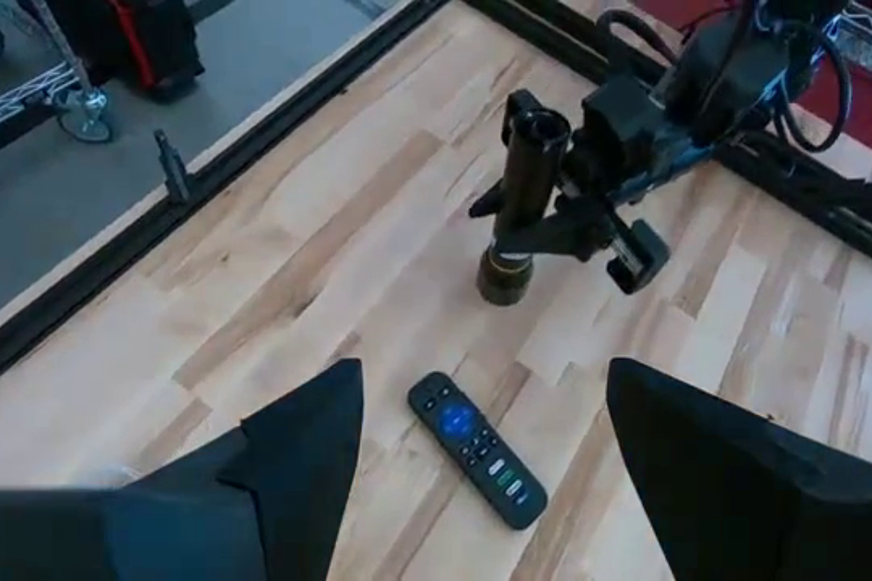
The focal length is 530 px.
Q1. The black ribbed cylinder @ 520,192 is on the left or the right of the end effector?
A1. Right.

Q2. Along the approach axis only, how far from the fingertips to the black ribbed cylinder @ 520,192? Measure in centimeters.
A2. 28.0 cm.

